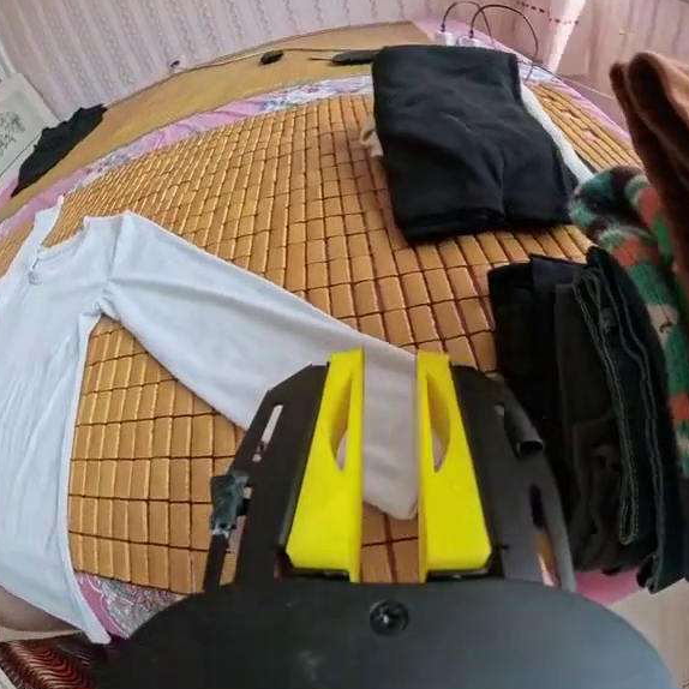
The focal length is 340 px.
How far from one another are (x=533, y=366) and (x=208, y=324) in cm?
31.1

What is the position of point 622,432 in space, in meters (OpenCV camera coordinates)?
(0.165, 0.053, 0.153)

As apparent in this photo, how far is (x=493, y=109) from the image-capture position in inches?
13.48

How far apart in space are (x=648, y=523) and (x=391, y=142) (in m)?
0.444

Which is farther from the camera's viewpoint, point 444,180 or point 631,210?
point 444,180

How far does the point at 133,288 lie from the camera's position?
1.332 feet

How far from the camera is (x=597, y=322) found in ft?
0.640

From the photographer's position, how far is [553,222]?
0.317 meters

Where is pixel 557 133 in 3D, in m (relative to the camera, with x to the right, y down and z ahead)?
(0.274, -0.288, 0.341)

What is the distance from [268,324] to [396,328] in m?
0.125

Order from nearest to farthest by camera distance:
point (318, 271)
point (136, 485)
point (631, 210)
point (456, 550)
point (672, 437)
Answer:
point (456, 550)
point (672, 437)
point (631, 210)
point (136, 485)
point (318, 271)

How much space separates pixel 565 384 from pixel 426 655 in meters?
0.218

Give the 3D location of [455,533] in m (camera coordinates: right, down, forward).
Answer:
(0.021, 0.038, 0.058)

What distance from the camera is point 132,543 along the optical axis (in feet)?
0.811

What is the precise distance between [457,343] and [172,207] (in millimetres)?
497

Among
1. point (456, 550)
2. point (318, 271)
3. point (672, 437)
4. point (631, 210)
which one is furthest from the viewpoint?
point (318, 271)

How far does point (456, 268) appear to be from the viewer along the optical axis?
32.4 cm

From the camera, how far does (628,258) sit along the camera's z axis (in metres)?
0.148

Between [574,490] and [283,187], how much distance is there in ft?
1.608

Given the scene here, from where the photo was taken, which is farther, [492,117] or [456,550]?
[492,117]

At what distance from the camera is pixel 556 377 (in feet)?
0.687

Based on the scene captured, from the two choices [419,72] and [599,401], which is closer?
[599,401]

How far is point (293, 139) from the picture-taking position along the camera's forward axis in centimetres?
54.0
